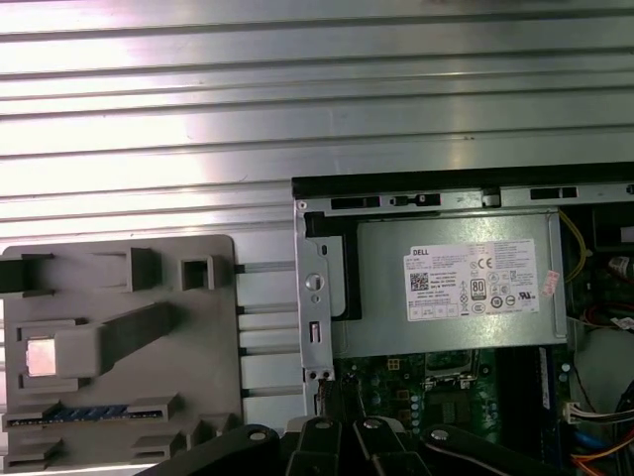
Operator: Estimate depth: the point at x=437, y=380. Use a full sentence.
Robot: The camera sees the point at x=437, y=380 at a depth of 35.8 cm.
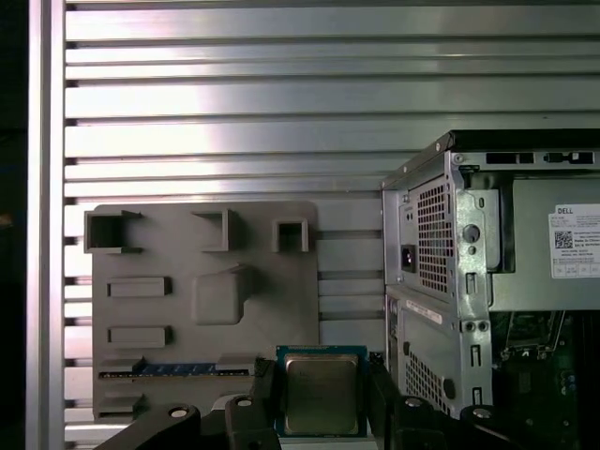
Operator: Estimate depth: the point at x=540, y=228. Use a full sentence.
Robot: The camera sees the point at x=540, y=228 at a depth of 21.2 cm.
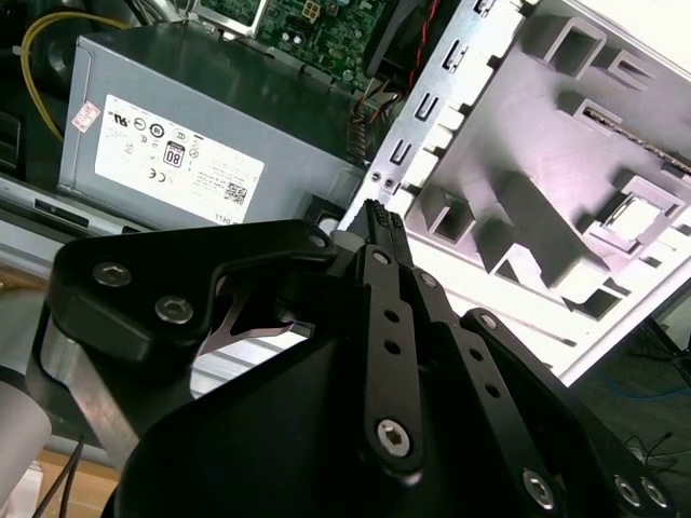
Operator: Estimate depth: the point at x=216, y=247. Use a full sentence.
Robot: The camera sees the point at x=216, y=247 at a depth of 9.6 cm.
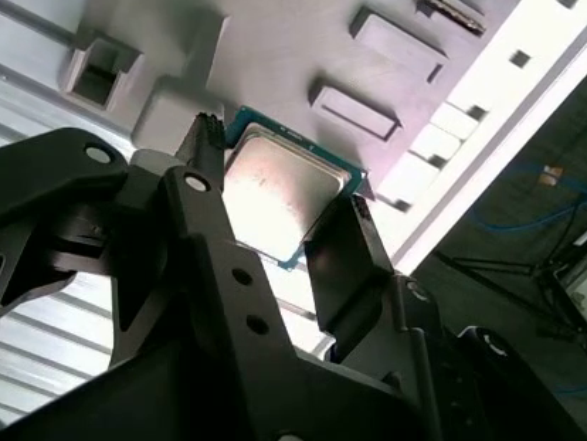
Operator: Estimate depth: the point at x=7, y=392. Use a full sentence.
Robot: The camera sees the point at x=7, y=392 at a depth of 49.6 cm.
